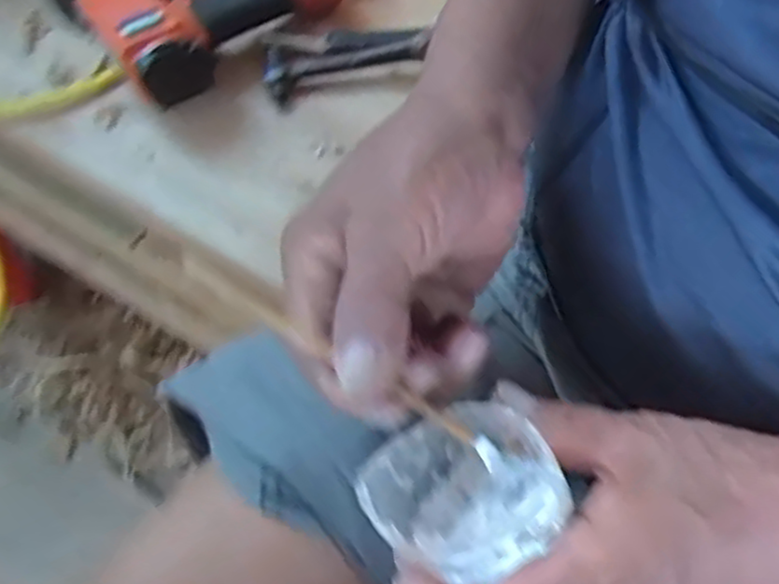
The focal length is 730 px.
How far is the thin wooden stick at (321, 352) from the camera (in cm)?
23.8
